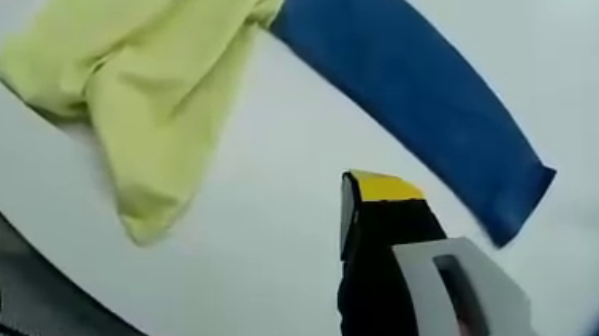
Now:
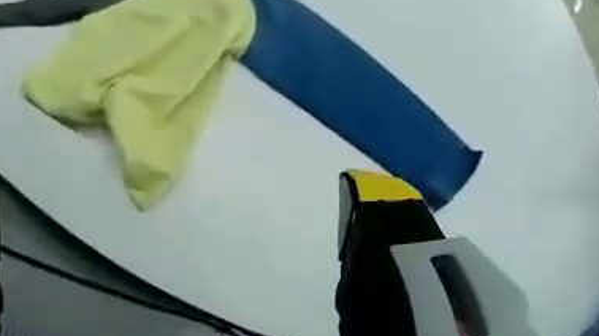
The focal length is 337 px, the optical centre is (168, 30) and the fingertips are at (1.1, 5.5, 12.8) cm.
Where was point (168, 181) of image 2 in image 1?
[174, 206]
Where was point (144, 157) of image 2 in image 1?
[141, 175]
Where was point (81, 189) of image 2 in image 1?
[64, 209]
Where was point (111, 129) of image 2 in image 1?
[98, 131]
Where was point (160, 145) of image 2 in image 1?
[163, 154]
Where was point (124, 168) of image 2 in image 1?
[115, 188]
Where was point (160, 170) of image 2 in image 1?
[162, 193]
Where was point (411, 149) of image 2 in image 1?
[478, 162]
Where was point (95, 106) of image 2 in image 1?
[77, 98]
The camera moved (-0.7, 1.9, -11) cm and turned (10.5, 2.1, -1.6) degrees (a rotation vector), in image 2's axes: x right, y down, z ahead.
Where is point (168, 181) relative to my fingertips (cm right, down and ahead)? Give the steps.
Match in image 1: (174, 206)
Lens distortion: large, but it has little effect on this depth
With the camera's turn undone = (174, 206) rotated by (-10.5, -2.1, 1.6) degrees = (155, 294)
Shift in y = 294 - 181 = 113 px
Pixels from centre = 294 - 30 = 264 px
Depth = (focal length * move down - pixels from centre * move ahead) / shift = (337 * 1.9 - 264 * (-11)) / 113 = (640.3 - (-2904)) / 113 = 3544.3 / 113 = 31.4 cm
Right of the camera ~ 0.0 cm
Down from the camera ~ 15.1 cm
From the fingertips = (right, down, depth) - fingertips = (0.0, 15.1, 31.4) - (1.1, 5.5, 12.8) = (-1.1, 9.6, 18.6) cm
Would closing now pinch that exact spot? no
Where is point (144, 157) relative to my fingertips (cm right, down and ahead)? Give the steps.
Match in image 1: (141, 175)
Lens distortion: small
With the camera's turn undone = (141, 175) rotated by (-10.5, -2.1, 1.6) degrees = (120, 255)
Shift in y = 255 - 157 = 98 px
Pixels from centre = 255 - 30 = 225 px
Depth = (focal length * move down - pixels from centre * move ahead) / shift = (337 * 1.9 - 225 * (-11)) / 98 = (640.3 - (-2475)) / 98 = 3115.3 / 98 = 31.8 cm
Right of the camera ~ -2.3 cm
Down from the camera ~ 12.7 cm
From the fingertips = (right, down, depth) - fingertips = (-2.3, 12.7, 31.8) - (1.1, 5.5, 12.8) = (-3.4, 7.2, 19.0) cm
Would closing now pinch that exact spot? no
